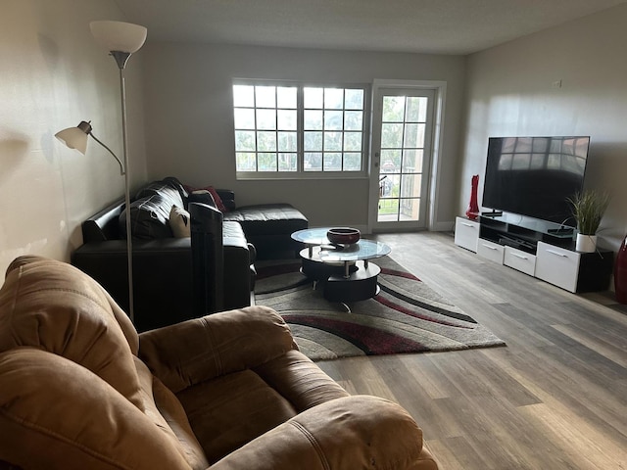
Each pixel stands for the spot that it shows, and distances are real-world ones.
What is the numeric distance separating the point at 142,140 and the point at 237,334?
13.1ft

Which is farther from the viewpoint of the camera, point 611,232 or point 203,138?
point 203,138

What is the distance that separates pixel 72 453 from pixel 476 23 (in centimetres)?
459

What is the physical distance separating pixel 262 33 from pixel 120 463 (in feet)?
15.0

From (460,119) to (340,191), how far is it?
1915 mm

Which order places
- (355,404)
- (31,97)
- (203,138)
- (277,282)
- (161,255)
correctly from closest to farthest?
(355,404) → (31,97) → (161,255) → (277,282) → (203,138)

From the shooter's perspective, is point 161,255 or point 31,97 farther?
point 161,255

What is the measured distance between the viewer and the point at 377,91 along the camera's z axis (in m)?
5.56

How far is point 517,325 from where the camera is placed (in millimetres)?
3004

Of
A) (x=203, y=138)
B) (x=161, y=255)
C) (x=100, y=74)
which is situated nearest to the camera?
(x=161, y=255)

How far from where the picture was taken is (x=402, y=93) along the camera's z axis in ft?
18.6

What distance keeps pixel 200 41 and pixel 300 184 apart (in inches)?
80.1

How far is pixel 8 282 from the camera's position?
1.06m

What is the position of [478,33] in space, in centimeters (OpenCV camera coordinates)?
(173, -211, 452)

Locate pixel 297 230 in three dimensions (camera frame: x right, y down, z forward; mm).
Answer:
(-169, -46, 4492)

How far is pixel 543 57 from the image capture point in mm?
4387

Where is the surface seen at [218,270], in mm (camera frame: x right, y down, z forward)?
(-522, 197, 2375)

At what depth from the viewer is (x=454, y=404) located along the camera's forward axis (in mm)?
2111

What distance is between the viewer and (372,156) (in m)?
5.71

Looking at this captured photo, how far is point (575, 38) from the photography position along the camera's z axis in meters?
3.98

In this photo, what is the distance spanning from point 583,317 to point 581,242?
749mm

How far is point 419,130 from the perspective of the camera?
5.89m

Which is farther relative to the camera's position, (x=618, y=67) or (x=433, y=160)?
(x=433, y=160)
